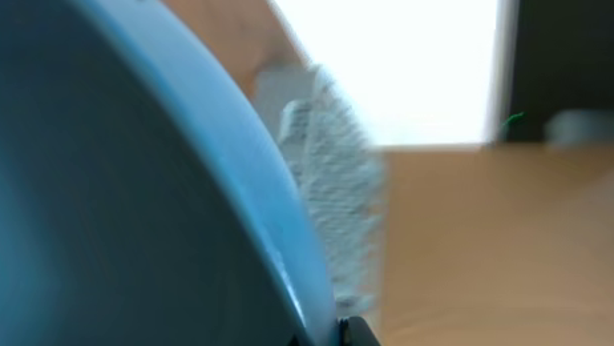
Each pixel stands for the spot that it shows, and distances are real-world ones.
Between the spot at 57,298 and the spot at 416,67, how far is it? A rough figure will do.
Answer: approximately 0.84 meters
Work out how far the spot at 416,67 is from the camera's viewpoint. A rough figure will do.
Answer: approximately 0.87 meters
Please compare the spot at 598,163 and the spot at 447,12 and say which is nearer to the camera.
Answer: the spot at 447,12
